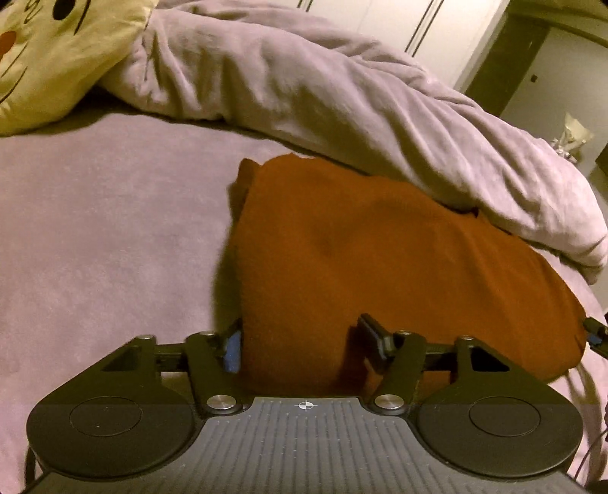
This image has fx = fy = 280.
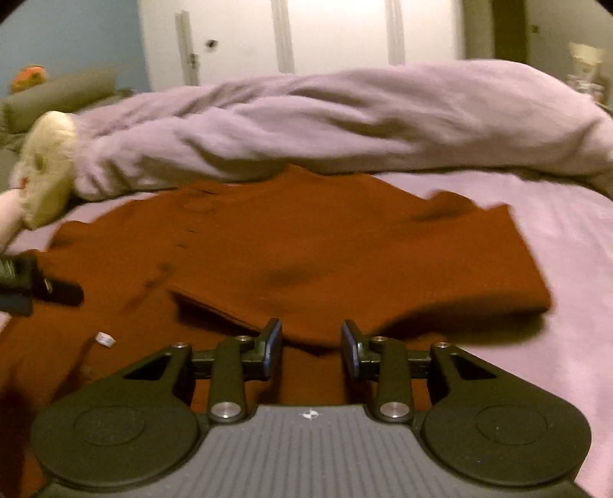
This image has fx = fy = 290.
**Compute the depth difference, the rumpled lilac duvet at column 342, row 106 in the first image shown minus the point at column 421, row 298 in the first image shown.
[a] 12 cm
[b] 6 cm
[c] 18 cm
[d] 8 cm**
a

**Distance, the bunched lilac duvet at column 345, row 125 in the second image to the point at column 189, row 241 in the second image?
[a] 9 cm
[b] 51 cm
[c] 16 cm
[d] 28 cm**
d

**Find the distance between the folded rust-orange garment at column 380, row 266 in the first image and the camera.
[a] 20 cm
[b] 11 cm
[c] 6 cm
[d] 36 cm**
a

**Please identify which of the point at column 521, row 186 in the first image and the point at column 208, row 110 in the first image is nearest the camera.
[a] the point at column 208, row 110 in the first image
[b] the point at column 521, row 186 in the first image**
a

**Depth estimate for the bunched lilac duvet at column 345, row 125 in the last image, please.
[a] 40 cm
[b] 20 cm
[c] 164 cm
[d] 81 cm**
a

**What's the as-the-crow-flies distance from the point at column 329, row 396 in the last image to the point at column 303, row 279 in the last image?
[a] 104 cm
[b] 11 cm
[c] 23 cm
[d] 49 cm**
b

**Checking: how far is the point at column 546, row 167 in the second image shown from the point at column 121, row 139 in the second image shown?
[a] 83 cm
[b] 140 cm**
a

